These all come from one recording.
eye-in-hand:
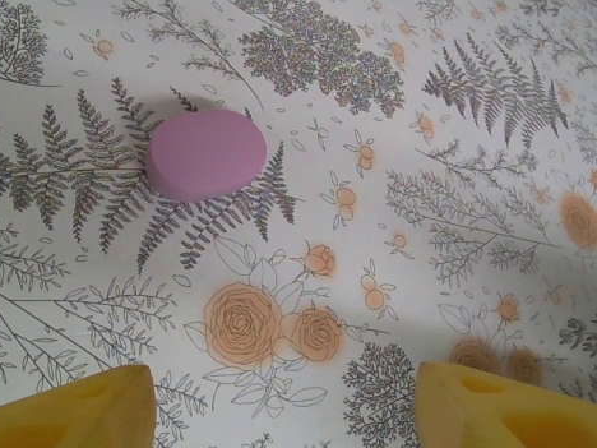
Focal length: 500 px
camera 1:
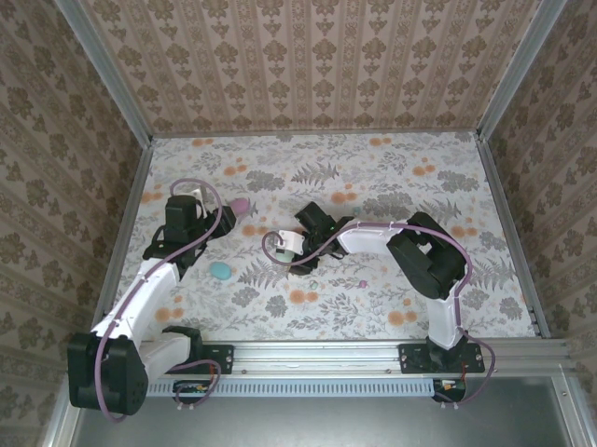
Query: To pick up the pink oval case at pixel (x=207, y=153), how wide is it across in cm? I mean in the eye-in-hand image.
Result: About 6.0 cm
